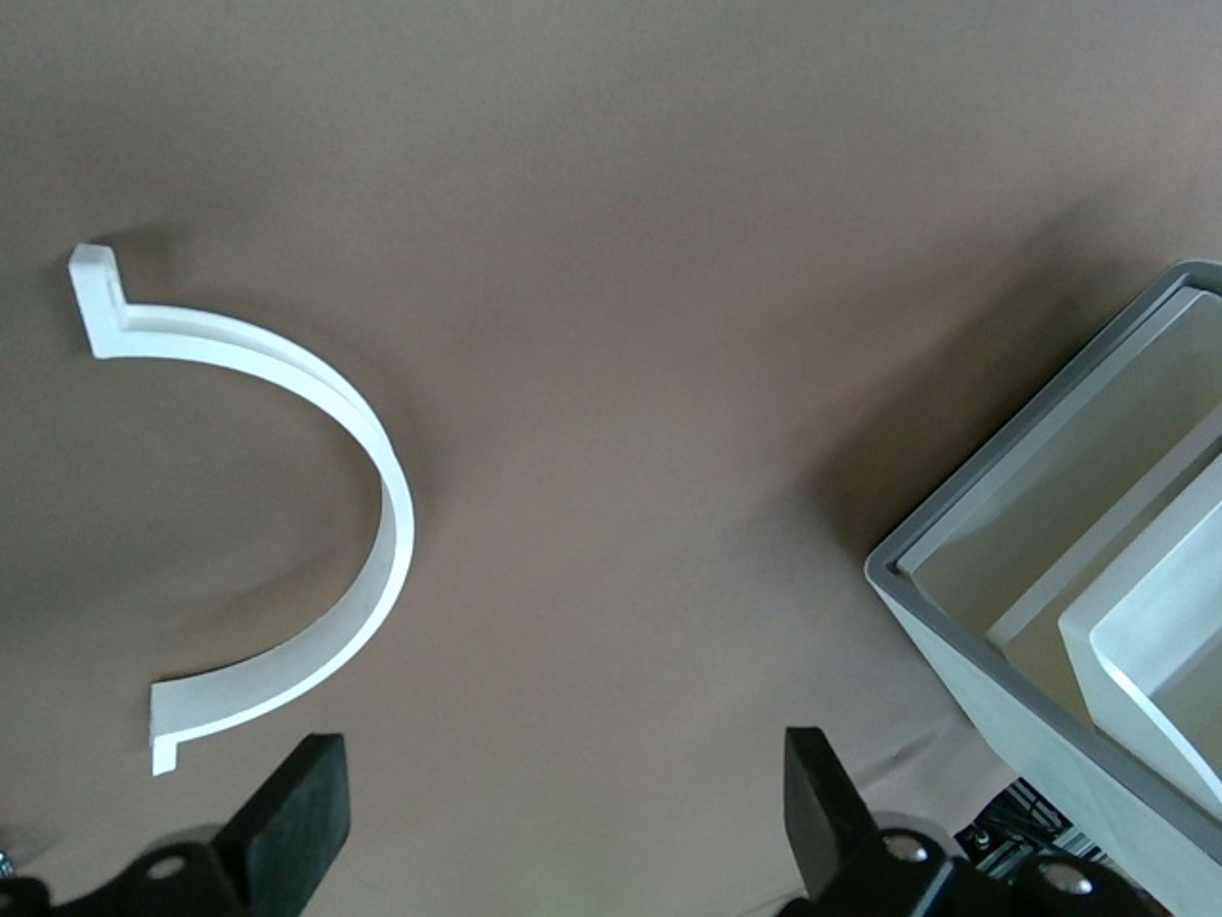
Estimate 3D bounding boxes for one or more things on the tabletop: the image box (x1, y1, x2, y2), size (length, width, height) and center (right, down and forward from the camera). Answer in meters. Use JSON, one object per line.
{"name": "white curved plastic part", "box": [69, 245, 414, 774], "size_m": [0.191, 0.091, 0.022], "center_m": [-0.119, 0.026, 0.259]}

